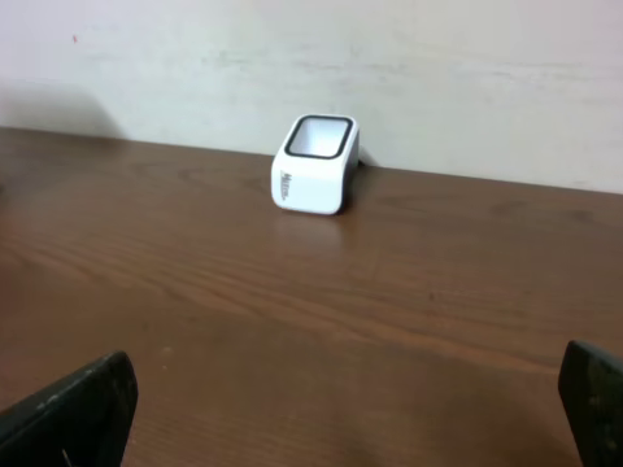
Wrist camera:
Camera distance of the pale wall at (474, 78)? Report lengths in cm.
50.9 centimetres
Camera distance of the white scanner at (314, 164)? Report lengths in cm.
47.7 centimetres
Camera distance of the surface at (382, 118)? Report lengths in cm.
58.0 centimetres
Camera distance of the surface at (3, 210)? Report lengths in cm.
55.3 centimetres
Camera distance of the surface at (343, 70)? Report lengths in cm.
56.7 centimetres
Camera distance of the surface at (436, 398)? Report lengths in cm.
27.8 centimetres
